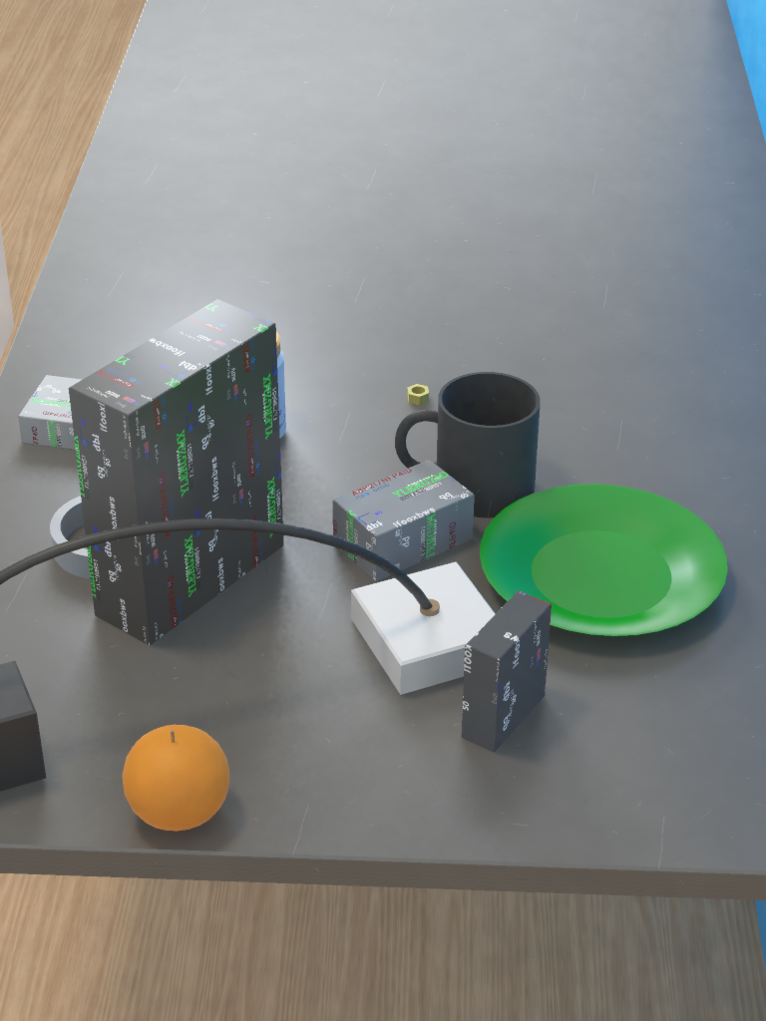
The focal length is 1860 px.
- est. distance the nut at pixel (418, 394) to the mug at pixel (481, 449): 0.20 m
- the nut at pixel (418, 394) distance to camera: 1.74 m
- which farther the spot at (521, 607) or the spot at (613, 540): The spot at (613, 540)
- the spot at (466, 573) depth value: 1.54 m
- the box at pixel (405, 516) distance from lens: 1.52 m
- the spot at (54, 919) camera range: 2.10 m
